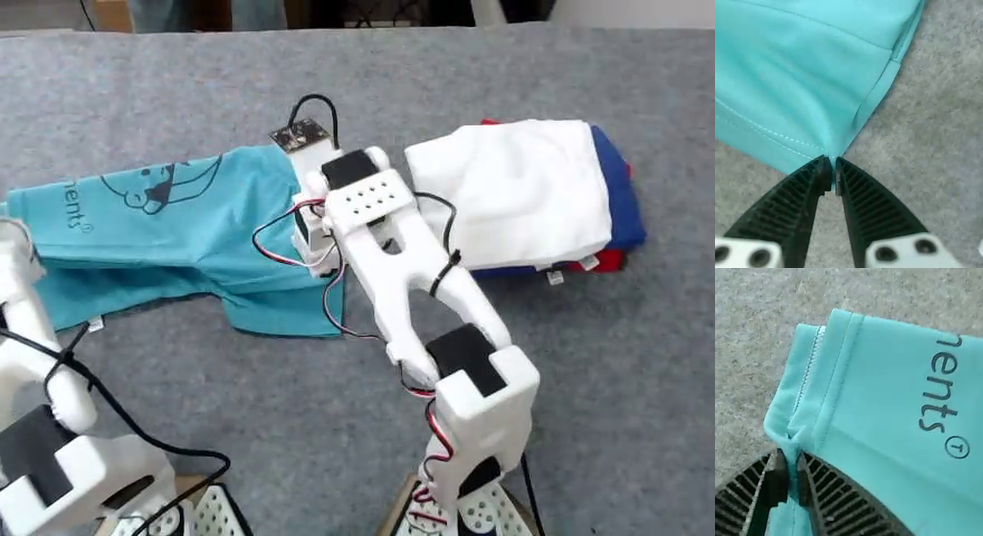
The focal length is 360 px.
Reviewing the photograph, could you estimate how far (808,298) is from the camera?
0.219 metres

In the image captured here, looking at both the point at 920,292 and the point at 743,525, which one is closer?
the point at 743,525

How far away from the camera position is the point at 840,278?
223 millimetres

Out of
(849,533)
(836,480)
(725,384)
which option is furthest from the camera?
(725,384)

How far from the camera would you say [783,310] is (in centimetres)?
21.7

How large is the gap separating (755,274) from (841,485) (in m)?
0.170

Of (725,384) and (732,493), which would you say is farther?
(725,384)

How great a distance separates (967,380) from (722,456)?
0.418 ft

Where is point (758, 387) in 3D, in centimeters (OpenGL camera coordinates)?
(-5.2, 0.8, -20.2)

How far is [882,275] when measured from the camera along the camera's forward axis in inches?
8.75

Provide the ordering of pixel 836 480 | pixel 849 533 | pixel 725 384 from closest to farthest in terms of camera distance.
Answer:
pixel 849 533 → pixel 836 480 → pixel 725 384

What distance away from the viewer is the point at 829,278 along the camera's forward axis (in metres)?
0.223

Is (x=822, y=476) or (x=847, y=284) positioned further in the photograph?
(x=847, y=284)

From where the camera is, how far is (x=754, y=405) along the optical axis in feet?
0.652

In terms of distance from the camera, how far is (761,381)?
0.666ft

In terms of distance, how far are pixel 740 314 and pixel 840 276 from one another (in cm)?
6.6

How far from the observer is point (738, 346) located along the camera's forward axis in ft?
0.691

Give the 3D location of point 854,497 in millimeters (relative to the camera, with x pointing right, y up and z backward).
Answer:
(1, -27, -102)

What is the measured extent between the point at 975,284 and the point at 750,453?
0.523ft

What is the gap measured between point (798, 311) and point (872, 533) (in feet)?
0.521

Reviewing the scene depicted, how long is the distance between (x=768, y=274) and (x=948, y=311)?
0.112 metres

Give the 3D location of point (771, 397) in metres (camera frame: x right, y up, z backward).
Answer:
(-0.044, 0.003, -0.200)

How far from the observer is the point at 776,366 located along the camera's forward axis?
206mm
